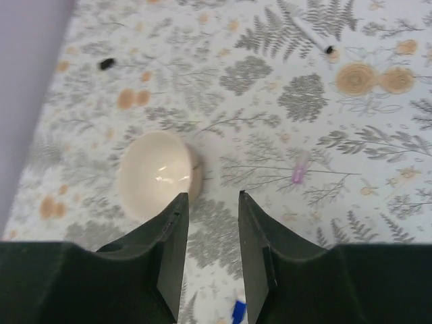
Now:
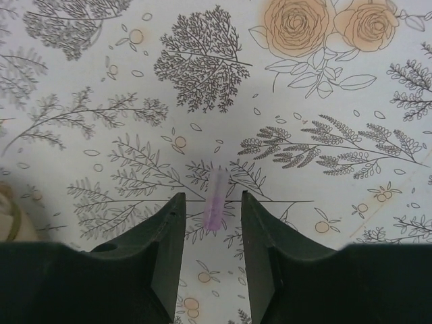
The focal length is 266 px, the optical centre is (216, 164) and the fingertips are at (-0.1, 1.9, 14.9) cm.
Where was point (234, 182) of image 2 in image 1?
[312, 160]
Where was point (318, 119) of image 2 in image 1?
[366, 128]
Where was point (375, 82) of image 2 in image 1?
[401, 109]
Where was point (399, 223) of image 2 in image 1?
[420, 193]
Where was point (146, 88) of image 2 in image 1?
[271, 109]
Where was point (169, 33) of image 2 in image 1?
[287, 85]
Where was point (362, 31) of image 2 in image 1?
[392, 84]
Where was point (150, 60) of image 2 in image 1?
[276, 96]
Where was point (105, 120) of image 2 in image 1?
[247, 124]
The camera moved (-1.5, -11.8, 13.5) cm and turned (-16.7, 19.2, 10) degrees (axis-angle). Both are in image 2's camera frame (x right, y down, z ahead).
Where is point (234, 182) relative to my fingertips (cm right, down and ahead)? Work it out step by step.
Same point in image 1: (312, 160)
Lens distortion: small
Without the rotation = (312, 160) rotated by (16.7, -19.2, -10) degrees = (212, 73)
Disparity in y = 73 - 182 = -109 px
Pixels from centre = 73 - 164 = -91 px
Depth = (focal length × move down - pixels from centre × move ahead) / disparity = (266 × (-11.8) - (-91) × 13.5) / (-109) = (-3138.8 - (-1228.5)) / (-109) = -1910.3 / (-109) = 17.5 cm
Right of the camera = (x - centre x) × depth / focal length = (234 - 216) × 17.5 / 266 = 1.2 cm
Down from the camera = (y - centre y) × depth / focal length = (182 - 164) × 17.5 / 266 = 1.2 cm
Offset = (right, down, depth) - fingertips = (1.2, 1.2, 17.5) - (-0.1, 1.9, 14.9) = (1.3, -0.7, 2.6) cm
Between the fingers? no
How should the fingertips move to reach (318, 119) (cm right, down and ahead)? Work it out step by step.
Same point in image 1: (366, 128)
Lens distortion: small
Without the rotation = (366, 128) rotated by (16.7, -19.2, -10) degrees = (258, 34)
Disparity in y = 34 - 119 = -85 px
Pixels from centre = 34 - 164 = -130 px
Depth = (focal length × move down - pixels from centre × move ahead) / disparity = (266 × (-11.8) - (-130) × 13.5) / (-85) = (-3138.8 - (-1755)) / (-85) = -1383.8 / (-85) = 16.3 cm
Right of the camera = (x - centre x) × depth / focal length = (318 - 216) × 16.3 / 266 = 6.3 cm
Down from the camera = (y - centre y) × depth / focal length = (119 - 164) × 16.3 / 266 = -2.8 cm
Offset = (right, down, depth) - fingertips = (6.3, -2.8, 16.3) - (-0.1, 1.9, 14.9) = (6.4, -4.7, 1.4) cm
Between the fingers? no
